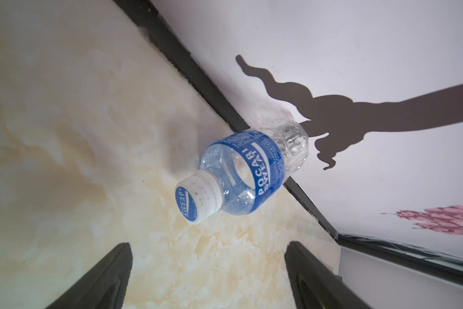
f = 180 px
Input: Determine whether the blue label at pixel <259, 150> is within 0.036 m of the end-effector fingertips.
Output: No.
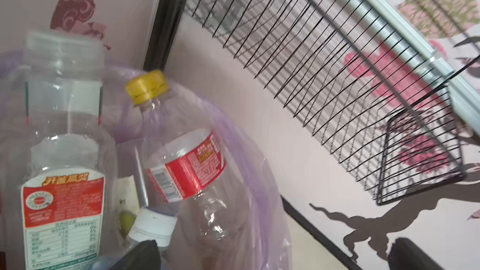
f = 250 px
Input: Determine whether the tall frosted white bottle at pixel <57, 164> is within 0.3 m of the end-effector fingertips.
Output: Yes.
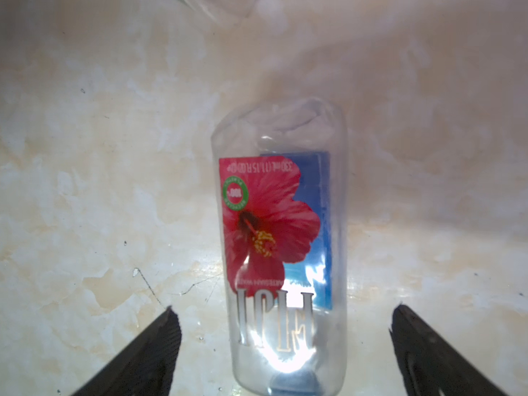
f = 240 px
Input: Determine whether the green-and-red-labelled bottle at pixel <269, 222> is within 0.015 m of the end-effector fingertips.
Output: No.
